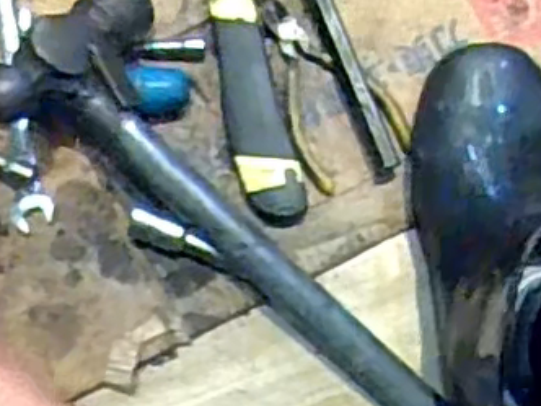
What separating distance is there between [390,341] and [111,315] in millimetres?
172

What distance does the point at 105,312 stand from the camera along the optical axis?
0.60m

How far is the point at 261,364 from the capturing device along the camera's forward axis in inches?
23.44

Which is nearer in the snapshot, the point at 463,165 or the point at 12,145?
the point at 463,165

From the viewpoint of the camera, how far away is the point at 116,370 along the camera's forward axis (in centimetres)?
58.4

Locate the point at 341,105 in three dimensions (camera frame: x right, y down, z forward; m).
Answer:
(0.044, -0.061, 0.603)

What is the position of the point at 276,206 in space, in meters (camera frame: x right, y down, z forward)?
(0.003, 0.002, 0.583)

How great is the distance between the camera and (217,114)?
0.60 metres

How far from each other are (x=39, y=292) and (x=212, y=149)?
0.14 meters

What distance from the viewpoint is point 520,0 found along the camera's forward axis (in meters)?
0.61

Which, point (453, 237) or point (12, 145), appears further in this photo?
point (12, 145)

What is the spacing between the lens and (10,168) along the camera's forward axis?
0.59m

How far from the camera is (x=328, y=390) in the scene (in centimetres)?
60.0

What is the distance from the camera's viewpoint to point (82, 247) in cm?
60.1

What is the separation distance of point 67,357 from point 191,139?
15.3cm

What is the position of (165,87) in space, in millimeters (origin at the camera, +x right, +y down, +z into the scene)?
(-63, -69, 581)

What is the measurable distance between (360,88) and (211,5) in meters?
0.11

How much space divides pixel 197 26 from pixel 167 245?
13.8 cm

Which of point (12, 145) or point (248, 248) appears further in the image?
point (12, 145)

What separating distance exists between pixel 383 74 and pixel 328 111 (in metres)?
0.04

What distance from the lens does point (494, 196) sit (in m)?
0.54
